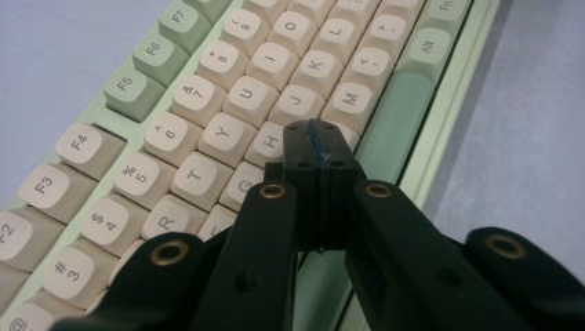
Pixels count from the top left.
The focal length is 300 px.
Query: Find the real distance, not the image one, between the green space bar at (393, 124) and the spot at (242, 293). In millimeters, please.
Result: Roughly 83 mm.
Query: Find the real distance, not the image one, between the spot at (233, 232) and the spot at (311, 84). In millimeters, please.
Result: Roughly 75 mm.
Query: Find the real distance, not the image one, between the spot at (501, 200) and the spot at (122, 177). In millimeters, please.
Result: Roughly 147 mm.
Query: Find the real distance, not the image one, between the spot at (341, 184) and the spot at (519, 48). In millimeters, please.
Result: Roughly 134 mm.
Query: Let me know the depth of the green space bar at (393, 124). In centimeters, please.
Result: Roughly 10.9 cm.
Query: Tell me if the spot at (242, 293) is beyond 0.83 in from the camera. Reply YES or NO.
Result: YES.
